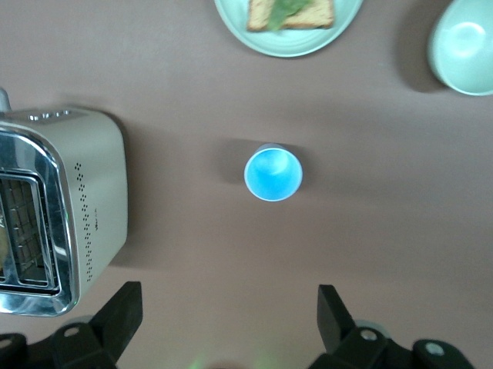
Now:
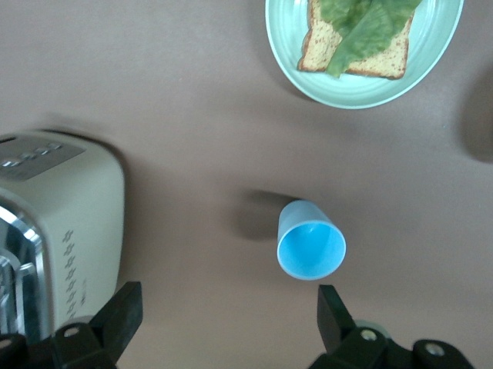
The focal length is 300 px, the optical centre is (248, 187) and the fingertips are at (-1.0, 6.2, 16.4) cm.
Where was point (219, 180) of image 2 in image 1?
[199, 133]
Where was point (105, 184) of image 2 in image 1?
[107, 138]
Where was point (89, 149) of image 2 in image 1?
[92, 114]
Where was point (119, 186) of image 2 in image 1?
[119, 142]
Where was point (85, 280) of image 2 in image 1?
[96, 209]
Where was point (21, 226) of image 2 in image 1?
[45, 154]
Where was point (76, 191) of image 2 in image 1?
[83, 138]
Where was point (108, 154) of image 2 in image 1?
[108, 119]
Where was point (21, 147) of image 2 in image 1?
[40, 111]
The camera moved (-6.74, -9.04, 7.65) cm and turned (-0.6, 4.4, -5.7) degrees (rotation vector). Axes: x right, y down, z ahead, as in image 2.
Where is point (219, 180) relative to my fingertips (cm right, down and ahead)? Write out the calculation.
Same point in image 1: (199, 133)
Lens distortion: small
With the camera's turn undone = (199, 133) rotated by (0.6, -4.4, 5.7) degrees = (181, 123)
Shift in y = 123 - 180 = -57 px
Pixels from centre = 123 - 187 = -64 px
Depth = (focal length * move down - pixels from centre * move ahead) / shift = (300 * (-9.04) - (-64) * 7.65) / (-57) = (-2712 - (-489.6)) / (-57) = -2222.4 / (-57) = 39.0 cm
Right of the camera ≈ -3.9 cm
Down from the camera ≈ -1.0 cm
From the fingertips = (right, down, depth) - fingertips = (-3.9, -1.0, 39.0) - (-1.0, 6.2, 16.4) = (-2.9, -7.2, 22.6) cm
Is that point where the fingertips would close? no
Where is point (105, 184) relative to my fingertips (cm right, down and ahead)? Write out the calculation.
Same point in image 1: (107, 138)
Lens distortion: small
With the camera's turn undone = (107, 138) rotated by (0.6, -4.4, 5.7) degrees = (84, 117)
Shift in y = 117 - 184 = -67 px
Pixels from centre = 117 - 187 = -70 px
Depth = (focal length * move down - pixels from centre * move ahead) / shift = (300 * (-9.04) - (-70) * 7.65) / (-67) = (-2712 - (-535.5)) / (-67) = -2176.5 / (-67) = 32.5 cm
Right of the camera ≈ -15.7 cm
Down from the camera ≈ -0.4 cm
From the fingertips = (right, down, depth) - fingertips = (-15.7, -0.4, 32.5) - (-1.0, 6.2, 16.4) = (-14.7, -6.6, 16.1) cm
Is that point where the fingertips would close? no
